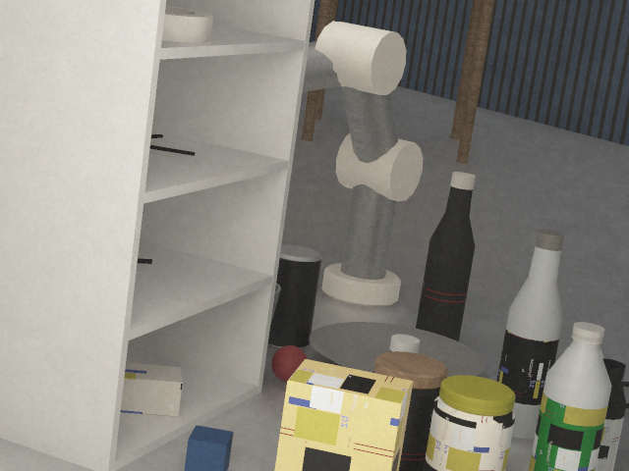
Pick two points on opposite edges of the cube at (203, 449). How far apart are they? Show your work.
Actual size ≈ 4.0 cm
Opposite edges: (188, 447), (230, 453)
Size in pixels = √((230 − 188)² + (453 − 447)²) = 42 px
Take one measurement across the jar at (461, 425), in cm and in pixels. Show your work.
Actual size ≈ 7.4 cm
Opposite edges: (431, 420), (511, 434)
Size in pixels = √((511 − 431)² + (434 − 420)²) = 81 px
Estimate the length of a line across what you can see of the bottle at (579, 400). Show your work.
Actual size ≈ 6.3 cm
Opposite edges: (542, 393), (607, 406)
Size in pixels = √((607 − 542)² + (406 − 393)²) = 66 px
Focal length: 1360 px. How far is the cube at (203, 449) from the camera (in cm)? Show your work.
Depth = focal length × actual size ÷ size in pixels = 1360 × 4.0 ÷ 42 = 129.5 cm
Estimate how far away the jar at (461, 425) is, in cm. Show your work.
Depth = focal length × actual size ÷ size in pixels = 1360 × 7.4 ÷ 81 = 124.2 cm
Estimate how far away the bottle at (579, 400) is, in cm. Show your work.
Depth = focal length × actual size ÷ size in pixels = 1360 × 6.3 ÷ 66 = 129.8 cm
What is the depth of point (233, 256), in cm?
151.8
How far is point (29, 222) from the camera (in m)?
1.262
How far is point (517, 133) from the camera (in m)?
3.923
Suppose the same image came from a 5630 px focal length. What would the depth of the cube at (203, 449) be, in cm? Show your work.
Depth = focal length × actual size ÷ size in pixels = 5630 × 4.0 ÷ 42 = 536.2 cm
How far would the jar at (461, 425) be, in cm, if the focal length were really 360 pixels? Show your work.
Depth = focal length × actual size ÷ size in pixels = 360 × 7.4 ÷ 81 = 32.9 cm
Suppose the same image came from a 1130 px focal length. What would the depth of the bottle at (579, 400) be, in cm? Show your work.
Depth = focal length × actual size ÷ size in pixels = 1130 × 6.3 ÷ 66 = 107.9 cm
